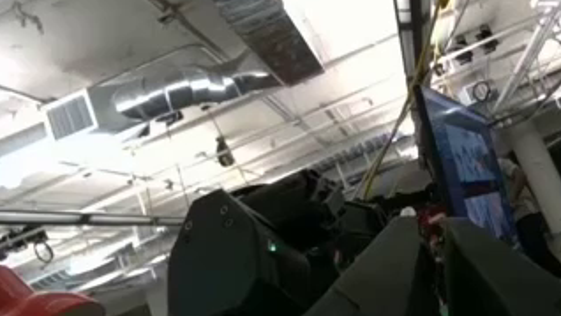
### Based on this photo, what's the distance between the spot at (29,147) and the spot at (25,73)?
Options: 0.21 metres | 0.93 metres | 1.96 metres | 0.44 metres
0.44 metres

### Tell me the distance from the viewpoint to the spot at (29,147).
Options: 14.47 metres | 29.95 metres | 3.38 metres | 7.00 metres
3.38 metres

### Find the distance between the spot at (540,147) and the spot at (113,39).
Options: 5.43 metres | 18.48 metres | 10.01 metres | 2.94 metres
2.94 metres

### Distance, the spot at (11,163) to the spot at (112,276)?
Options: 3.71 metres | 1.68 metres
1.68 metres

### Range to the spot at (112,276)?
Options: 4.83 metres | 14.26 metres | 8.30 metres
4.83 metres

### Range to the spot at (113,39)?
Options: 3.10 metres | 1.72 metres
3.10 metres

